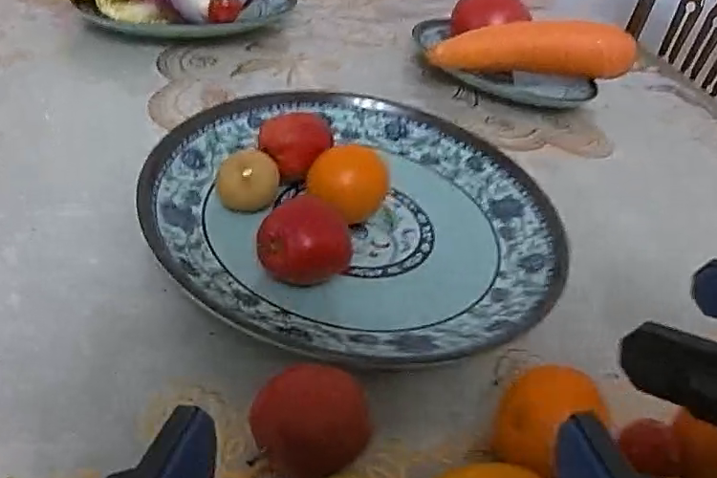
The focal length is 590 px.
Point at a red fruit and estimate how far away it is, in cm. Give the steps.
Position in the image: (302, 238)
Endpoints: (260, 263), (344, 221)
Size in the image = √((344 − 260)² + (263 − 221)²) = 94 px
Actual size ≈ 3.1 cm
Depth = focal length × actual size / size in the image = 590 × 3.1 / 94 = 19.5 cm
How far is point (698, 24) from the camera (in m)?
1.066
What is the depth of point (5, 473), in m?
0.132
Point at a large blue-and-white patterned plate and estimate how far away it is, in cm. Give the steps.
Position in the image: (462, 260)
Endpoints: (137, 195), (567, 264)
Size in the image = √((567 − 137)² + (264 − 195)²) = 436 px
Actual size ≈ 16.9 cm
Depth = focal length × actual size / size in the image = 590 × 16.9 / 436 = 22.9 cm
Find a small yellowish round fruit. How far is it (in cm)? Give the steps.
Position in the image: (249, 178)
Endpoints: (216, 181), (279, 181)
Size in the image = 279 − 216 = 63 px
Actual size ≈ 2.5 cm
Depth = focal length × actual size / size in the image = 590 × 2.5 / 63 = 23.4 cm
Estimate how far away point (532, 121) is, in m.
0.372
